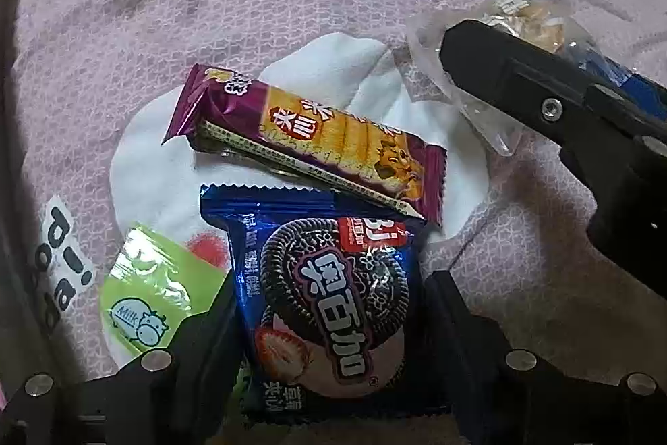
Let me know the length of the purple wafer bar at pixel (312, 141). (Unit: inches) 3.4 inches.
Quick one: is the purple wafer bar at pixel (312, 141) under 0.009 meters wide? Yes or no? No.
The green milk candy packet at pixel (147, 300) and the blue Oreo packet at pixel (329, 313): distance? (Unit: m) 0.057 meters.
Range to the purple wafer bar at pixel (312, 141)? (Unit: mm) 118 millimeters.
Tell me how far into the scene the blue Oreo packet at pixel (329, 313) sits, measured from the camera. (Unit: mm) 102 millimeters.
